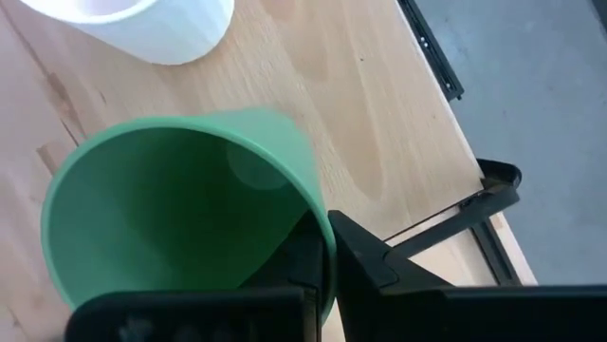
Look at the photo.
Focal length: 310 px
Operator: Work out how far the surface at column 341, row 261 is from the surface at column 89, row 178. I need it in mm. Roughly is fine.
Robot: 75mm.
Operator: Locate a green cup with one point. Answer "not visible" if you can't see it.
Robot: column 181, row 218
Operator: Is it the surface at column 108, row 129 or the surface at column 585, row 192 that's farther from the camera?
Robot: The surface at column 585, row 192.
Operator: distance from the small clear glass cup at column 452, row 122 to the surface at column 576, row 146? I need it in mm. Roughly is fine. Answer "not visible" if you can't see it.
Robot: not visible
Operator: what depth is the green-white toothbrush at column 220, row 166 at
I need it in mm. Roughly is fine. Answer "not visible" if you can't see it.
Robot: not visible
